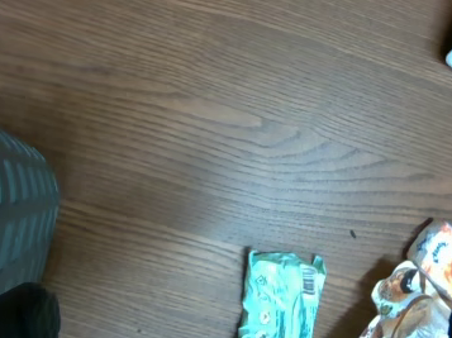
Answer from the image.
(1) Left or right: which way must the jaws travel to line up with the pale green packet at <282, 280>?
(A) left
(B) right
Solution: B
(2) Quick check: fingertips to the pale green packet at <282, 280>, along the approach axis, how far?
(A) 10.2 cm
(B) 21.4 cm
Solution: B
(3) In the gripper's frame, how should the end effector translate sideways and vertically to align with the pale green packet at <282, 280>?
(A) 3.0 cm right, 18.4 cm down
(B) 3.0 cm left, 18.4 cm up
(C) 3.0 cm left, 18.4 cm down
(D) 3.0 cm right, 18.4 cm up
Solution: A
